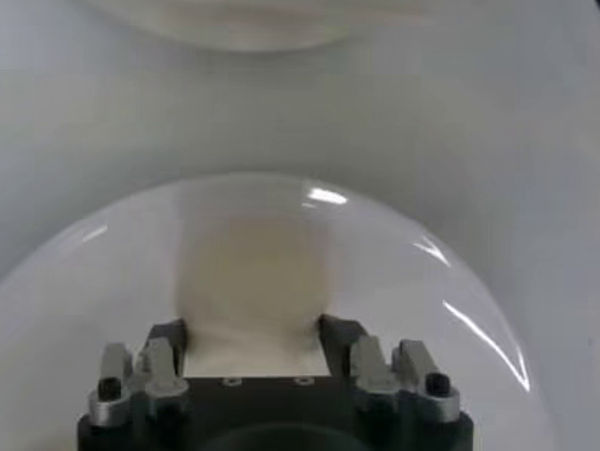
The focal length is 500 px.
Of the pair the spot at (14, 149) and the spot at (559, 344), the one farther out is the spot at (559, 344).
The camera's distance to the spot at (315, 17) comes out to 27.7 cm.
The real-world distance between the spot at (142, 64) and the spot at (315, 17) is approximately 9.9 cm.
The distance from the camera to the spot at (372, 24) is 28.8 cm.
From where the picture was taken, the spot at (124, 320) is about 23.1 cm away.
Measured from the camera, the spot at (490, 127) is 30.6 cm away.
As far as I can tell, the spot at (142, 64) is 25.0 cm from the camera.
